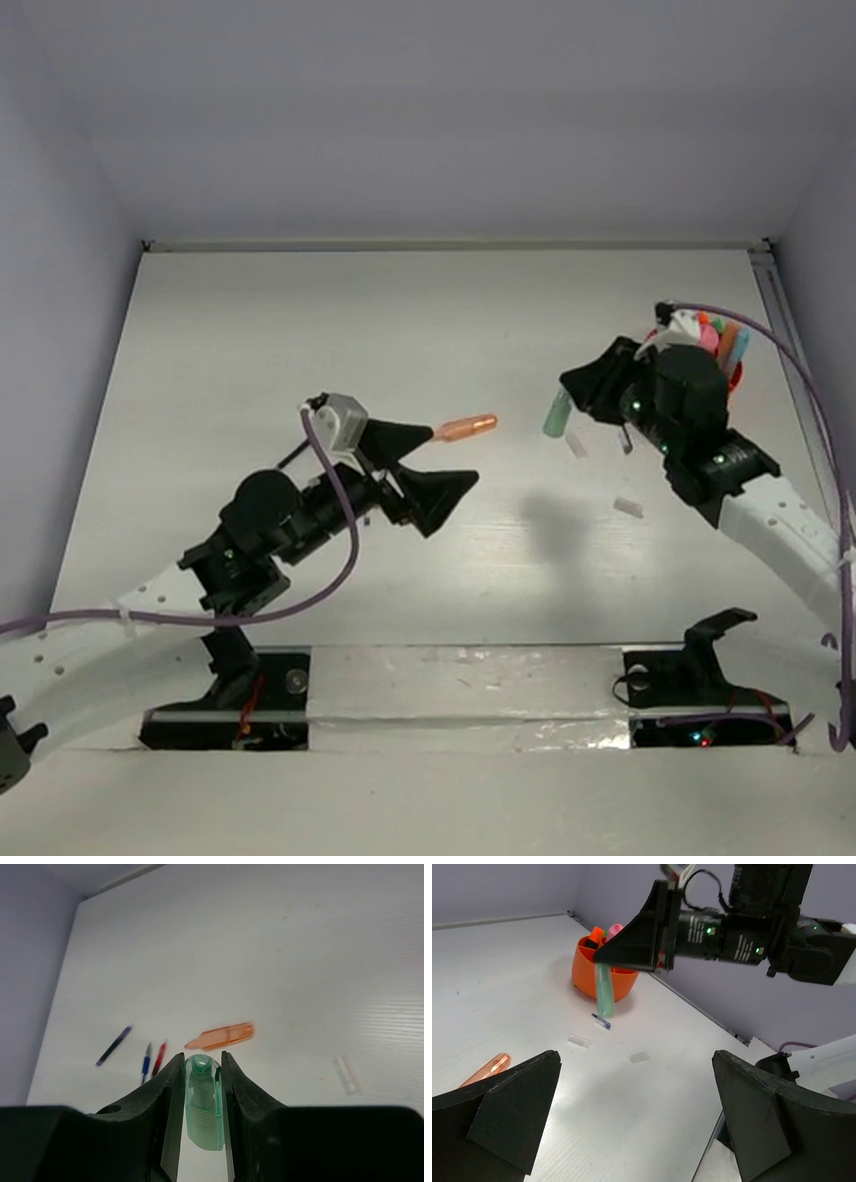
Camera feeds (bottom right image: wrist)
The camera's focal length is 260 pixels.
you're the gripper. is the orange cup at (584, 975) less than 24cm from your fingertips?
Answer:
nope
